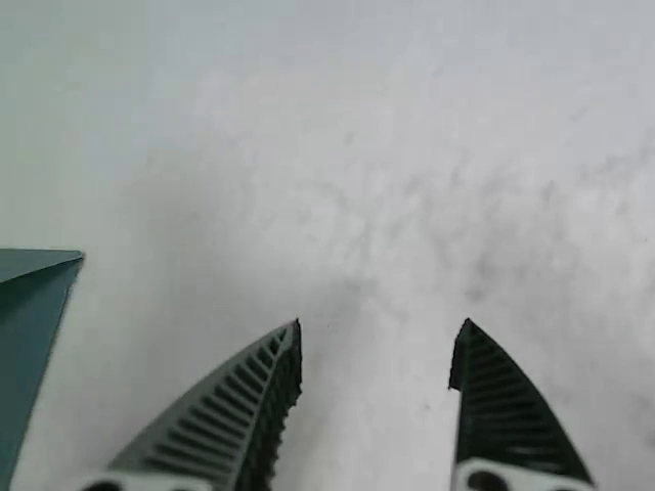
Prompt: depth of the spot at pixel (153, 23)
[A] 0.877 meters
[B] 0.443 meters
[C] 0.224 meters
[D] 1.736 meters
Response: [C]

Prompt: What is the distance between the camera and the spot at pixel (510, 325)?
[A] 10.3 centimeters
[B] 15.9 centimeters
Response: [B]

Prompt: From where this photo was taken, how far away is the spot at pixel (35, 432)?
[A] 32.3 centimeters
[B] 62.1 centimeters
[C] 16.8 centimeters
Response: [C]

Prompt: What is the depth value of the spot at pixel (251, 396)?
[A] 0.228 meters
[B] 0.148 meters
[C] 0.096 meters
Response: [C]

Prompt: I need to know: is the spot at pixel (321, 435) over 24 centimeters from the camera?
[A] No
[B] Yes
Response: [A]

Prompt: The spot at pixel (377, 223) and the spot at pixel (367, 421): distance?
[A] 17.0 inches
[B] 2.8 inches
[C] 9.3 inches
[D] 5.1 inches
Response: [B]

